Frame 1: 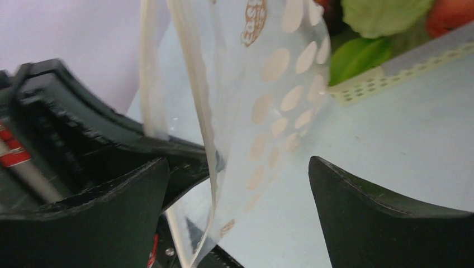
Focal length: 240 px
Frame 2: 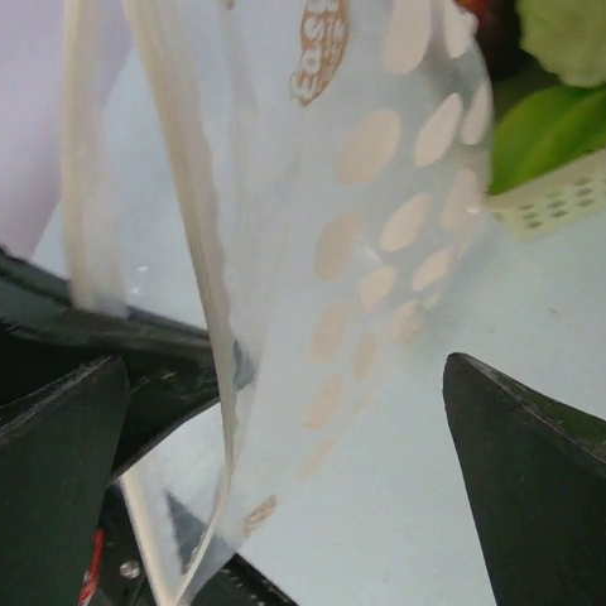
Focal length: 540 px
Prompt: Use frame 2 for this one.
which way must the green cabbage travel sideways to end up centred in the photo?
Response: Left

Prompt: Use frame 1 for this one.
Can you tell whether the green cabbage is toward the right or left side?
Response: Right

